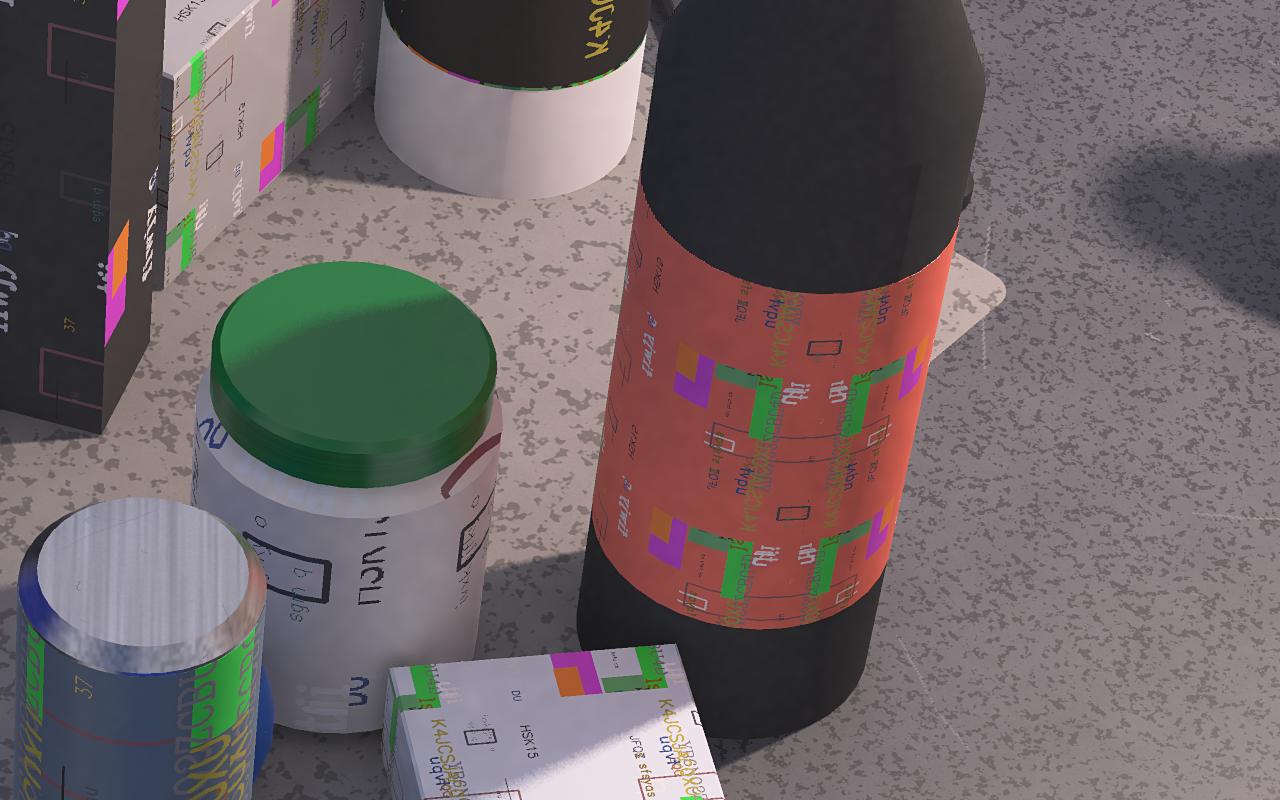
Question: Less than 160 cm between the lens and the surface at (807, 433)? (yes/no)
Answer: Yes

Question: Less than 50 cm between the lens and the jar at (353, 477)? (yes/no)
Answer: No

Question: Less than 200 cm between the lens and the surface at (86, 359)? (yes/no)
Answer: Yes

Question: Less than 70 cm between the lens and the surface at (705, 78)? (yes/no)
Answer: No

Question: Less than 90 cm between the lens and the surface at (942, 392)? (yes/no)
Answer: No

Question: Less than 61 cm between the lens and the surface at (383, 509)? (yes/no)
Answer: No

